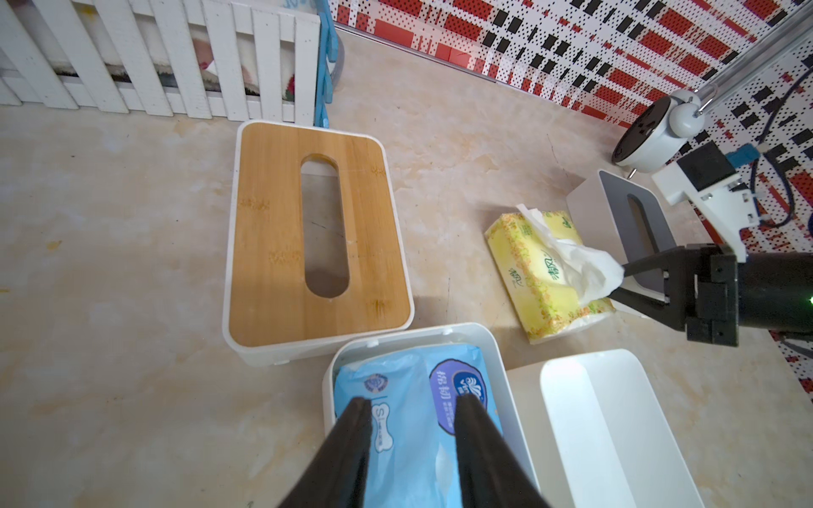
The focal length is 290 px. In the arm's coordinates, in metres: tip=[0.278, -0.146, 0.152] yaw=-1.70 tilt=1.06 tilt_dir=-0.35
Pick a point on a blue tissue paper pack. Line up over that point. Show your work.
Blue tissue paper pack: pixel (413, 382)
Where the gripper would land: (340, 426)
Offset right in the picture ≈ 0.032 m
Offset up in the picture ≈ 0.022 m
Picture right, in the arm's axes = (cos(yaw), sin(yaw)) = (cos(-1.70), sin(-1.70)) = (-0.129, -0.992)
Picture up, in the arm's axes = (-sin(yaw), cos(yaw)) = (0.992, -0.129)
Move = offset right × picture right + offset up × picture up = 0.032 × (-0.129, -0.992) + 0.022 × (0.992, -0.129) = (0.018, -0.035) m
Goal = tip + move = (0.278, -0.146) + (0.018, -0.035) = (0.296, -0.181) m
Distance to move = √(0.018² + (-0.035)²) = 0.039 m
Lined up to begin with (within 0.02 m)? 0.039 ≥ 0.02, so no
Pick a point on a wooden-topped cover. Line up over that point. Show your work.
Wooden-topped cover: pixel (277, 313)
Where the gripper would land: (340, 426)
Offset right in the picture ≈ -0.055 m
Offset up in the picture ≈ 0.055 m
Picture right, in the arm's axes = (cos(yaw), sin(yaw)) = (cos(-1.70), sin(-1.70)) = (-0.129, -0.992)
Picture up, in the arm's axes = (-sin(yaw), cos(yaw)) = (0.992, -0.129)
Move = offset right × picture right + offset up × picture up = -0.055 × (-0.129, -0.992) + 0.055 × (0.992, -0.129) = (0.062, 0.047) m
Goal = tip + move = (0.278, -0.146) + (0.062, 0.047) = (0.340, -0.099) m
Distance to move = √(0.062² + 0.047²) = 0.078 m
Lined up to begin with (within 0.02 m)? 0.078 ≥ 0.02, so no
